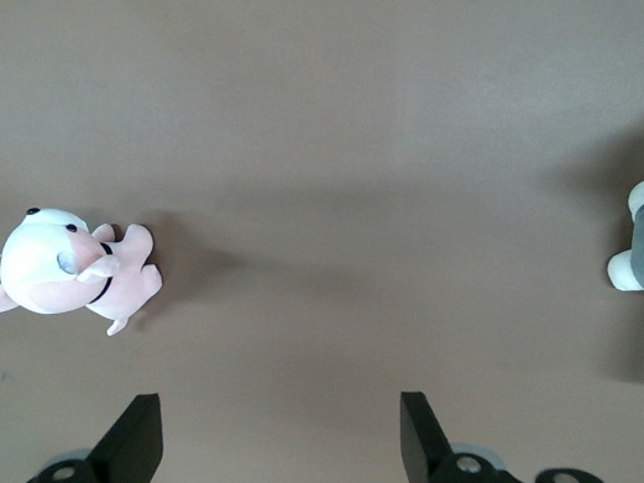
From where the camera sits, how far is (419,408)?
0.14 m

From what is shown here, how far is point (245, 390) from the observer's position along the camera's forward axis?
2.056ft

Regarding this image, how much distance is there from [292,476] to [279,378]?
0.454 ft

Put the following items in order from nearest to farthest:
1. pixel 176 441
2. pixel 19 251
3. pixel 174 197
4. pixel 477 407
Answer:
pixel 19 251
pixel 477 407
pixel 174 197
pixel 176 441

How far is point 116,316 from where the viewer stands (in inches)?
23.30

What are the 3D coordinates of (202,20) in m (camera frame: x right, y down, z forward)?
(-0.140, -0.258, 0.548)

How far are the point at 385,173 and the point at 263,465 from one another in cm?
41.8

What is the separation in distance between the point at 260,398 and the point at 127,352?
20.1 centimetres

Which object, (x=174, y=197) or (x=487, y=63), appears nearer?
(x=487, y=63)

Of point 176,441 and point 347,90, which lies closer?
point 347,90

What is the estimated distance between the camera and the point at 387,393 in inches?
22.78

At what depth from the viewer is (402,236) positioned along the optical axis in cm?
53.9

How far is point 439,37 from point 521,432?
1.457 ft

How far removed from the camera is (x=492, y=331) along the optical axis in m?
0.53

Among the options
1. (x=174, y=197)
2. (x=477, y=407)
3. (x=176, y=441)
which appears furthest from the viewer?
(x=176, y=441)

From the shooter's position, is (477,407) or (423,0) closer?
(423,0)

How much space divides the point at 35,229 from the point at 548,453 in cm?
60.9

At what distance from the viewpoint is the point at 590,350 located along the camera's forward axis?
1.679ft

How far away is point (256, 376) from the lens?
618 mm

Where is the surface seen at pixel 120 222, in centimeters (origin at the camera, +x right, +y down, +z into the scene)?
(-26.7, -2.5, 62.6)

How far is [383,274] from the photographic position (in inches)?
21.74

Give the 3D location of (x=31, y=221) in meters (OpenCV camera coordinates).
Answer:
(-0.303, -0.021, 0.489)

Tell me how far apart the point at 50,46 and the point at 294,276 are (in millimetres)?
436
